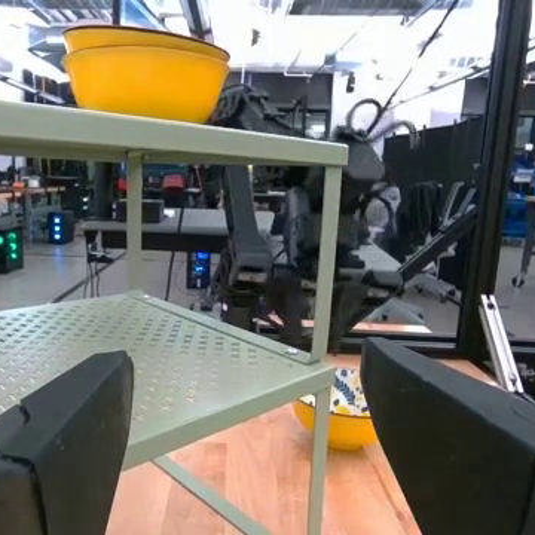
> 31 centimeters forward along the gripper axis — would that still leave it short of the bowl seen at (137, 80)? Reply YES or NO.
NO
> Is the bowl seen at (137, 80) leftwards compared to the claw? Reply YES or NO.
YES
